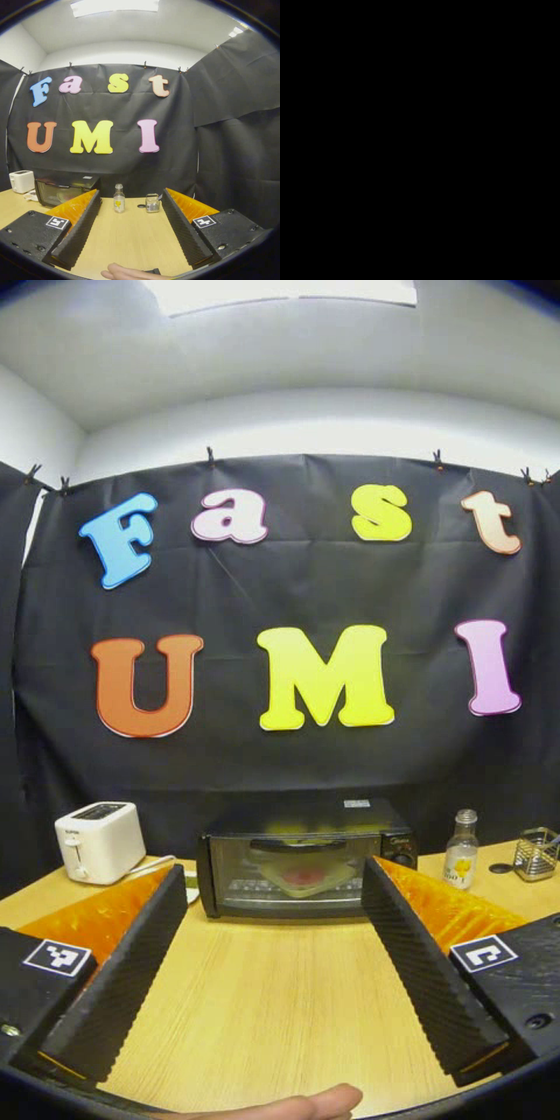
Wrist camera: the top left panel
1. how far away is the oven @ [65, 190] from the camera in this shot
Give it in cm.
About 49.2 centimeters
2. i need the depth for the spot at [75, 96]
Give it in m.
About 0.948 meters
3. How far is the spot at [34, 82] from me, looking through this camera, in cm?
About 78.9 centimeters
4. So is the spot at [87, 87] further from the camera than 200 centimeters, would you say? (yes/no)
No
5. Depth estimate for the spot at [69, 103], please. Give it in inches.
About 36.7 inches
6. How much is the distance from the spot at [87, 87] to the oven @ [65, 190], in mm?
About 993 millimeters
